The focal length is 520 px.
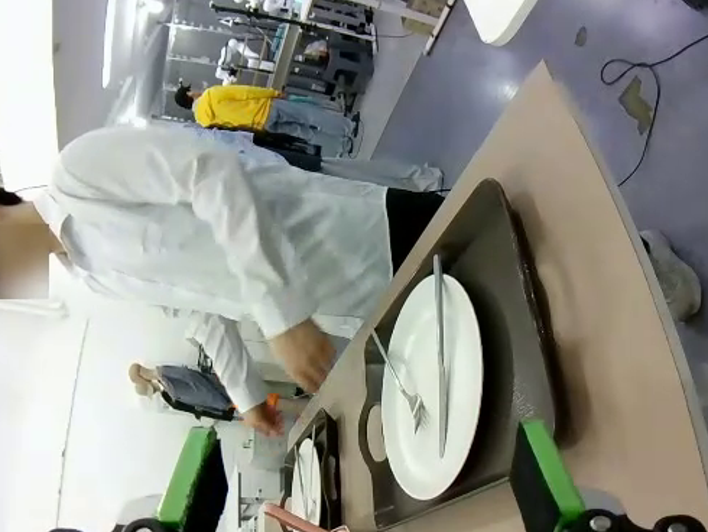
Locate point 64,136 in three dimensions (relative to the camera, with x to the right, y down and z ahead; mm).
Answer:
(-2291, -1047, 3630)

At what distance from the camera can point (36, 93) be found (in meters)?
3.201

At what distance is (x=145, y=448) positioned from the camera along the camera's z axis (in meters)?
4.889

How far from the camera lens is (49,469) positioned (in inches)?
173.21

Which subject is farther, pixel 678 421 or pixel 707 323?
pixel 707 323

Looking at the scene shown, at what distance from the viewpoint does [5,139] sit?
3538mm

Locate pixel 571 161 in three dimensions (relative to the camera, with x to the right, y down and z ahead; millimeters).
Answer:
(192, -96, 434)

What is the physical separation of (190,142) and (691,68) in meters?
1.365

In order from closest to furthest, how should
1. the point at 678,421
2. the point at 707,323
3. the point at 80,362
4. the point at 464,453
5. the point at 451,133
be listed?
the point at 678,421 → the point at 464,453 → the point at 707,323 → the point at 451,133 → the point at 80,362

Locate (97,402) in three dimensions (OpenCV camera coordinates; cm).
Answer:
(-272.1, 139.5, 494.3)

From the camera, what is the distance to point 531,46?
205.8 centimetres

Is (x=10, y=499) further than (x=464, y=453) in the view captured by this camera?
Yes

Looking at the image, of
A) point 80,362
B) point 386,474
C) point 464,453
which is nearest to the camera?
point 464,453

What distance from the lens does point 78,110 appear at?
3.701 metres

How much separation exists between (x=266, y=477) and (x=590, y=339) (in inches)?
204.56

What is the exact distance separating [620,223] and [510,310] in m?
0.148

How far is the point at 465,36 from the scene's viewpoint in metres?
2.701

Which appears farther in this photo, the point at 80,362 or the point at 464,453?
the point at 80,362

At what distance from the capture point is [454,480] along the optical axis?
47.8cm

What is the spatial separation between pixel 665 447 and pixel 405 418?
0.389 metres

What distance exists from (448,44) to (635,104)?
1730 millimetres

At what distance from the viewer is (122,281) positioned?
3.113 feet

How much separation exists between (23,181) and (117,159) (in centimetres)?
411.2
